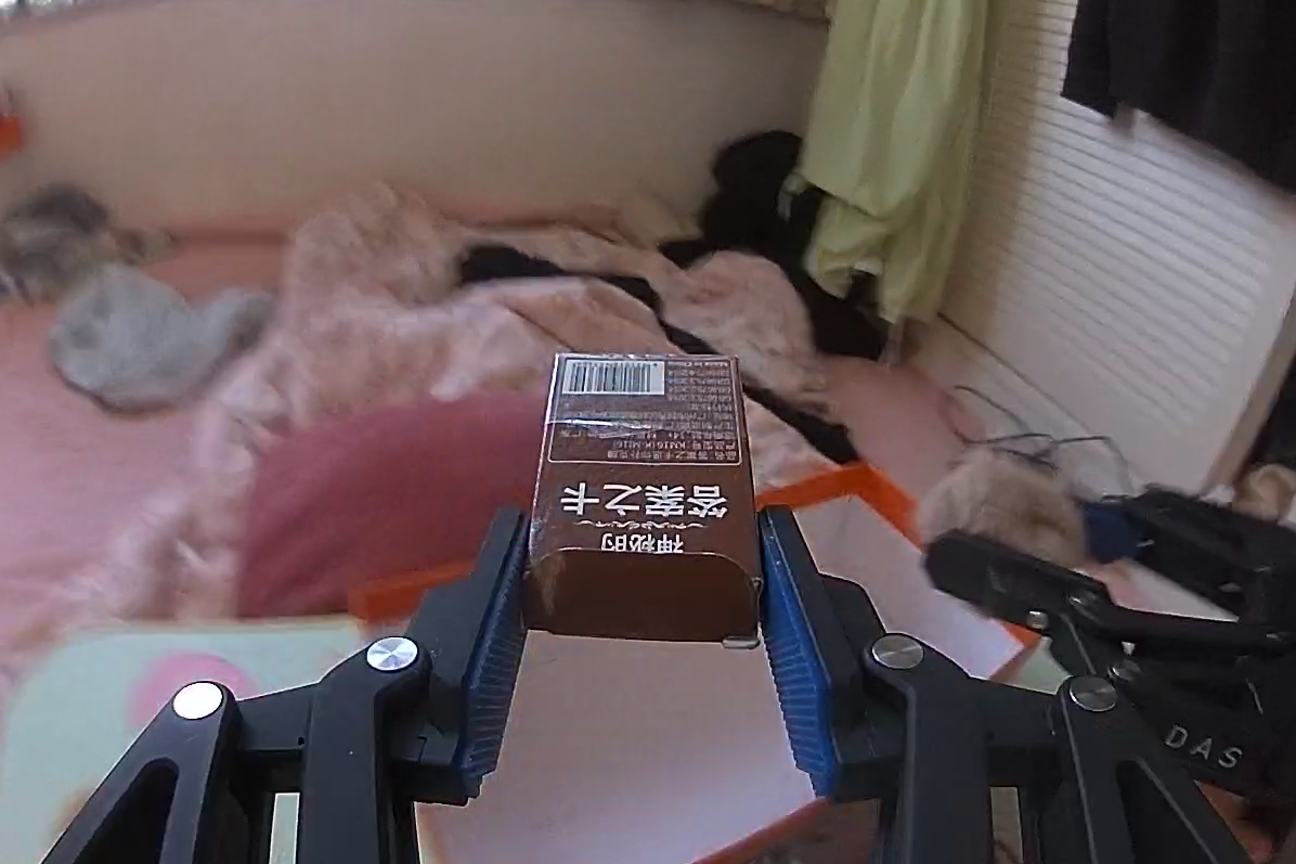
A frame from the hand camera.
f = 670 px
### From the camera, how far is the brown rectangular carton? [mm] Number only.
118

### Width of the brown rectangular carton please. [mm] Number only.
39

